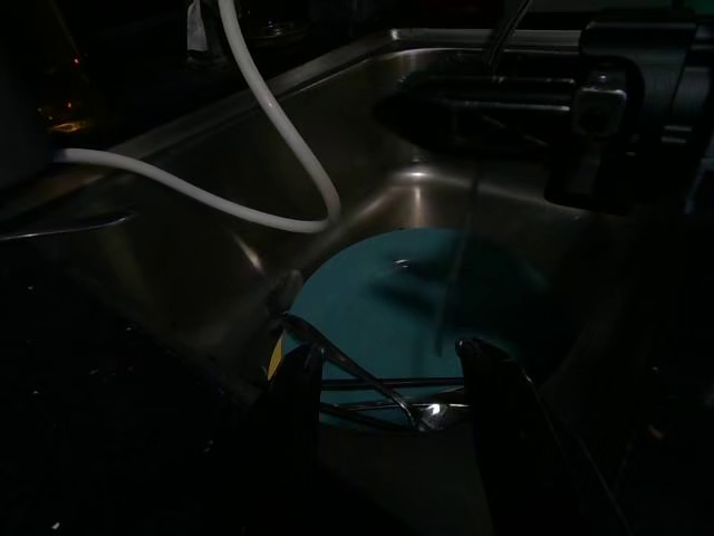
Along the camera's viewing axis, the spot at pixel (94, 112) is 36.8 cm out.
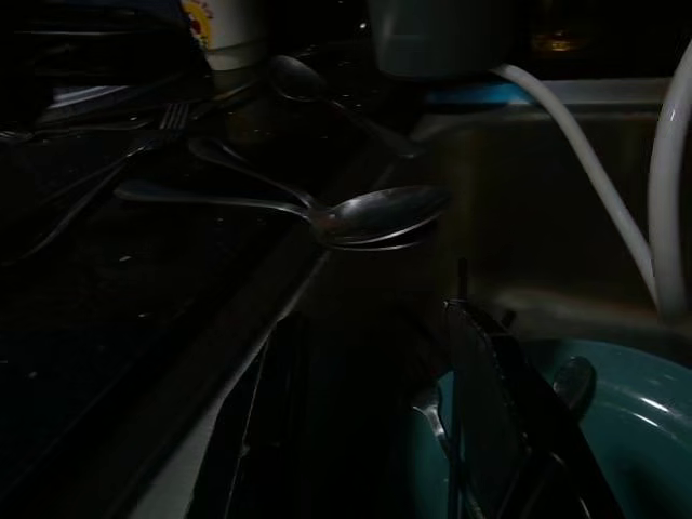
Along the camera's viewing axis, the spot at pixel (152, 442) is 14.5 cm out.
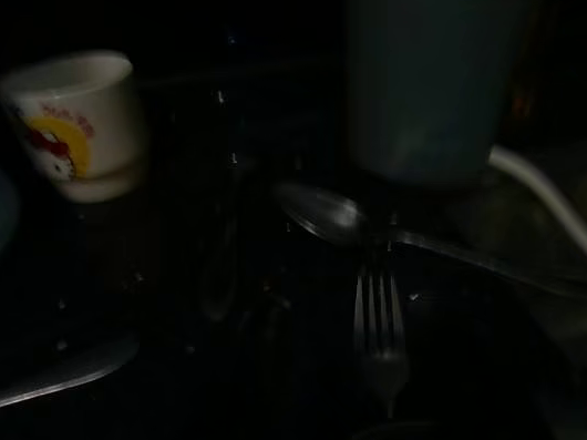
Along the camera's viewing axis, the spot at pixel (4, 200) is 29.0 cm out.
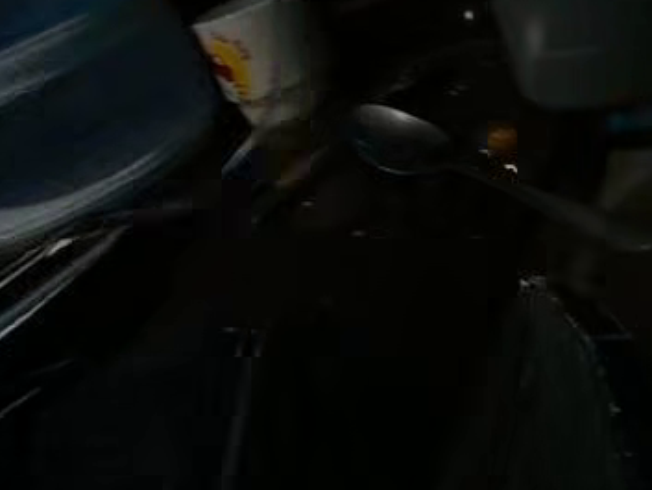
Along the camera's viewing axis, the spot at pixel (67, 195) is 49.5 cm out.
